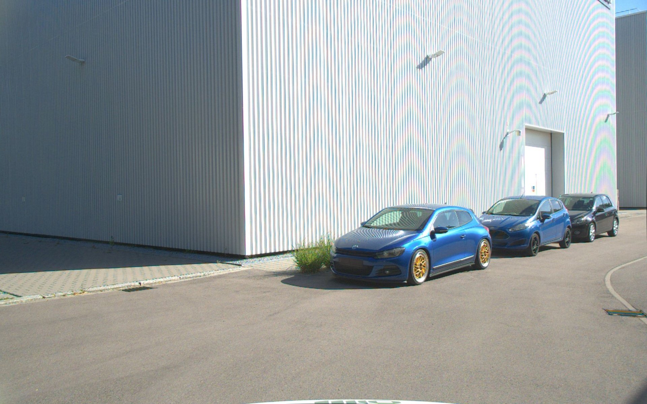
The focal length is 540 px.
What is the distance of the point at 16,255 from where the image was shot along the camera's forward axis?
52.4ft

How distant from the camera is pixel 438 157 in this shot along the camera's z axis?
1936 centimetres

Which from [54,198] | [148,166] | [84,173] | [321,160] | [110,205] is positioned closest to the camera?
[321,160]

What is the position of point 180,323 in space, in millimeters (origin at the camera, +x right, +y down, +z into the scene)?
(-1804, 1448, 6628)

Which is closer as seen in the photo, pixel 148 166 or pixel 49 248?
pixel 148 166

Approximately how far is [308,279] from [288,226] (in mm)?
3912

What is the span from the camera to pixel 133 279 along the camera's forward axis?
1062cm

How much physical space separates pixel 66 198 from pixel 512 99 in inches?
730

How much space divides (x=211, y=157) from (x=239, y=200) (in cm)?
148

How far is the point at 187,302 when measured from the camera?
325 inches

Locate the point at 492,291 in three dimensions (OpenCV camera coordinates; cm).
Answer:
(274, 149, 913)

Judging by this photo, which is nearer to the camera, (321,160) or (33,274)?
(33,274)

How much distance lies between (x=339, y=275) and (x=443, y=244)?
2165 mm

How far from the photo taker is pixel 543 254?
14.2 m

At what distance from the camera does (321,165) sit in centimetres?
1489

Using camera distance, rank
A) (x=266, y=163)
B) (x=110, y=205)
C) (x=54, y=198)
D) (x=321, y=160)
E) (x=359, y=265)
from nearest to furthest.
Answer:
(x=359, y=265)
(x=266, y=163)
(x=321, y=160)
(x=110, y=205)
(x=54, y=198)

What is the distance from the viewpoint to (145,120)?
15993 millimetres

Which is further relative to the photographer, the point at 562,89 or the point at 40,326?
the point at 562,89

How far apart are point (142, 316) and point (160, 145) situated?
8.97 m

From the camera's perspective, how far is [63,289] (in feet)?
31.4

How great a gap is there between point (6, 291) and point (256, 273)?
4.52 m

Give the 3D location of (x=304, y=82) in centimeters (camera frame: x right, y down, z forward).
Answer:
(-65, -293, 1442)

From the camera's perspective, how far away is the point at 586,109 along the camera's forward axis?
31.1 meters
